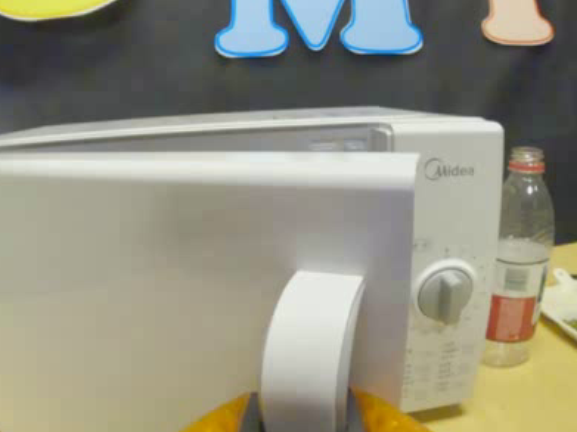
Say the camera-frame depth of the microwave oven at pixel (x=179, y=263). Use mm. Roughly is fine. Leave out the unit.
143
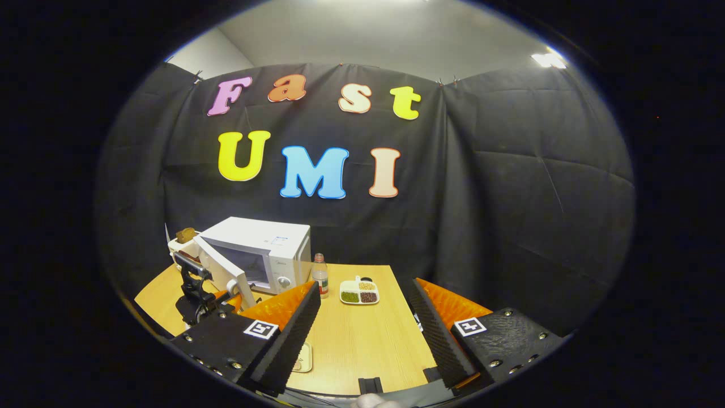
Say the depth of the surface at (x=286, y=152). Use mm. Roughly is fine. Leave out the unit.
851
